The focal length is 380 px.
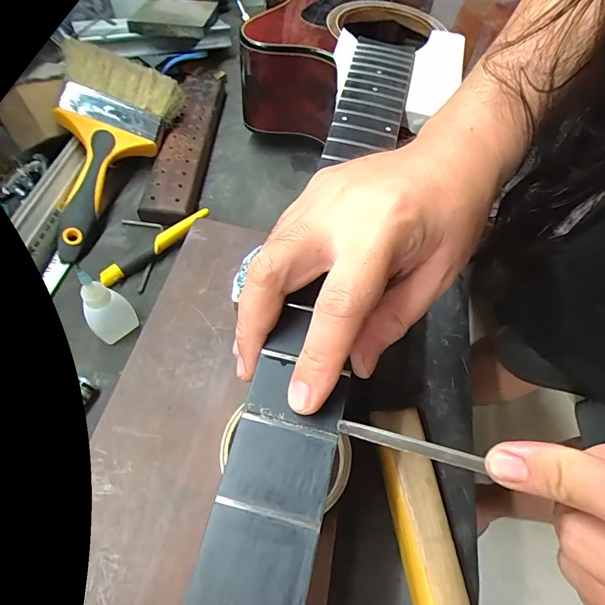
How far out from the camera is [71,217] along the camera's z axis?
36.7 cm

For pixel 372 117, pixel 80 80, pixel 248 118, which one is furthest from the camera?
pixel 248 118

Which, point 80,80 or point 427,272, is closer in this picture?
point 427,272

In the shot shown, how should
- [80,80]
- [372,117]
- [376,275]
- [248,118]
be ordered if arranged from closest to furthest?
[376,275] → [372,117] → [80,80] → [248,118]

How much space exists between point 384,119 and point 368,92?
41 millimetres

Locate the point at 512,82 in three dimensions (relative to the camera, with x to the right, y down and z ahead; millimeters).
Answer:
(119, -124, 218)

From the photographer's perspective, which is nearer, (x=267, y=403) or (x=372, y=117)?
(x=267, y=403)

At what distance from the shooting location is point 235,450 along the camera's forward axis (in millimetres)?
164

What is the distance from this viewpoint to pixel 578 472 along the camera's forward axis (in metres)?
0.141

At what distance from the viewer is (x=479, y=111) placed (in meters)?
0.221

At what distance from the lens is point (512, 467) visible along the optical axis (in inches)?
6.17

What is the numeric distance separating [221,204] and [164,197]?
60mm

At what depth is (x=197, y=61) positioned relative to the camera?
21.48 inches

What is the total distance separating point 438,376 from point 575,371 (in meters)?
0.337

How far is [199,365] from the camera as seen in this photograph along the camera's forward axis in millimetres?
293

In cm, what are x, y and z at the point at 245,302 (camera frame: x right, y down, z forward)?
(-2.7, 0.0, 18.4)

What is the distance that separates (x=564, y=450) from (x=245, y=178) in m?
0.393

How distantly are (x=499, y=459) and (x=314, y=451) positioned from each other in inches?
3.03

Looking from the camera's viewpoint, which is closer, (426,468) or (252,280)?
(252,280)

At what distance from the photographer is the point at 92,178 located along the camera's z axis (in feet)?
1.293

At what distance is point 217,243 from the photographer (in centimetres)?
35.7

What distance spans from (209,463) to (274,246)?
161 mm

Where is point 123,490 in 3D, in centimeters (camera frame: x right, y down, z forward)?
(-11.4, 12.0, 24.5)
